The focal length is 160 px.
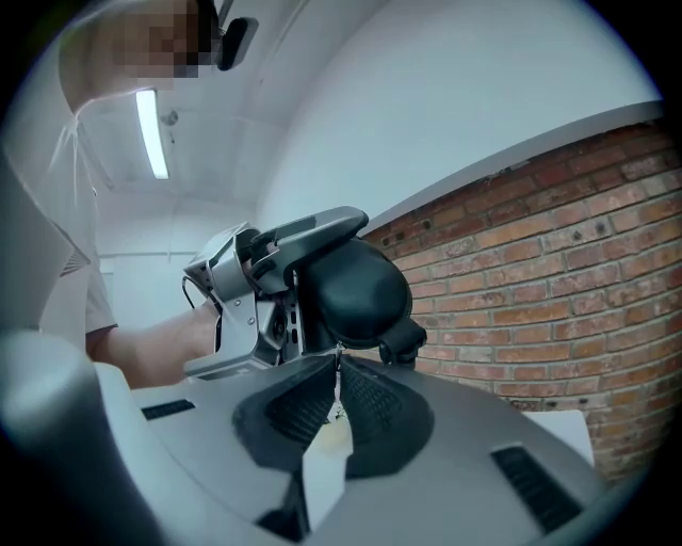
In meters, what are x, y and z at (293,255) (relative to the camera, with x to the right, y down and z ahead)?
(-0.036, -0.016, 0.125)

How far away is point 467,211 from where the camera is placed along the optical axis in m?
0.417

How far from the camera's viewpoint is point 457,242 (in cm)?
45.2

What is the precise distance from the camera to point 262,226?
2.193 metres

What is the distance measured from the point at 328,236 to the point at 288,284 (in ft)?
0.195

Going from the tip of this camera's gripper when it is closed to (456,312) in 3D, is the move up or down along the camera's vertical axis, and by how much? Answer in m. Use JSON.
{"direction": "down", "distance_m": 0.070}

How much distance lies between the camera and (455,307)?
0.461 metres

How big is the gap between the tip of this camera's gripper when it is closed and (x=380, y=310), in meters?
0.047

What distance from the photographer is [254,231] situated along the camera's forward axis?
150 mm

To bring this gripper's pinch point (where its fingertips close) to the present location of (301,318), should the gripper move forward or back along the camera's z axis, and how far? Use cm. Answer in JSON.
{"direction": "forward", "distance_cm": 3.9}

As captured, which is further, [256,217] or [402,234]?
[256,217]

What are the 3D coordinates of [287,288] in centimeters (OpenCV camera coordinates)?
(-4.8, 1.2, 14.6)

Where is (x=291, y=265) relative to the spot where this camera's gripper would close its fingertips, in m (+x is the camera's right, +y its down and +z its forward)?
(-0.032, -0.062, 0.024)

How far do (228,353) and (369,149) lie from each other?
0.756 meters

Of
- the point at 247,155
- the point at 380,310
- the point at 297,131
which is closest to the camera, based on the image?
the point at 380,310

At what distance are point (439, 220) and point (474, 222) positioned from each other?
121 millimetres

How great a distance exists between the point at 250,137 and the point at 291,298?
2.426 meters

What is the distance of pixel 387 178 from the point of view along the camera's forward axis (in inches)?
19.64

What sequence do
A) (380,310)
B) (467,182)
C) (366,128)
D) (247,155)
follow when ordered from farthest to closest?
(247,155)
(366,128)
(467,182)
(380,310)

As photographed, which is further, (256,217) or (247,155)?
(256,217)

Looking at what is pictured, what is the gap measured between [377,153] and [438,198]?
28.6cm

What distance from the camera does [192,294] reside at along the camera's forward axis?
1.926 metres

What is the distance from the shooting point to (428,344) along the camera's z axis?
53.0 centimetres

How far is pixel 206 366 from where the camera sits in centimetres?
8.3

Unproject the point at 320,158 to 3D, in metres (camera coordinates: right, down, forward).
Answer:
(-0.116, -0.725, 0.863)

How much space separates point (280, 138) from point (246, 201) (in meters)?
1.535
